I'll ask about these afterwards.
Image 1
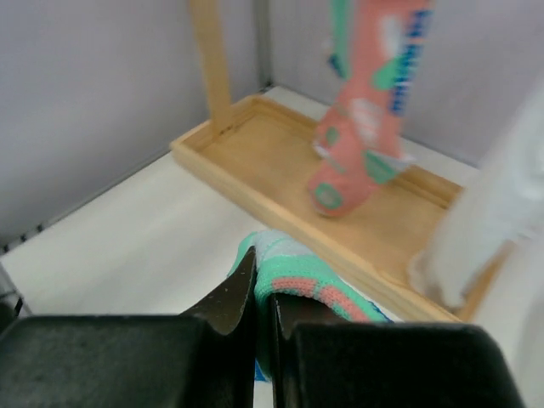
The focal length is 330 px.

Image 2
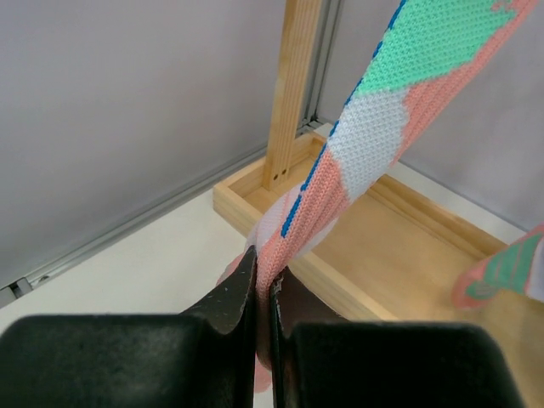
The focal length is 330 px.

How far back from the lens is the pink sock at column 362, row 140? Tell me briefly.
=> The depth is 3.5 inches.
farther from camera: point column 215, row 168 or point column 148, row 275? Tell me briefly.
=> Point column 215, row 168 lies farther out.
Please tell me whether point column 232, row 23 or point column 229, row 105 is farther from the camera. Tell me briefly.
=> That would be point column 229, row 105.
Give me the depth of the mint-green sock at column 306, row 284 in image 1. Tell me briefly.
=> 3.6 inches.
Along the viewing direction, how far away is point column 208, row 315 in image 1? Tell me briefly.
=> Its depth is about 2.9 inches.
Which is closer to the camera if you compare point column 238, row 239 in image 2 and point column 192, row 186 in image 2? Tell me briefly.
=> point column 238, row 239 in image 2
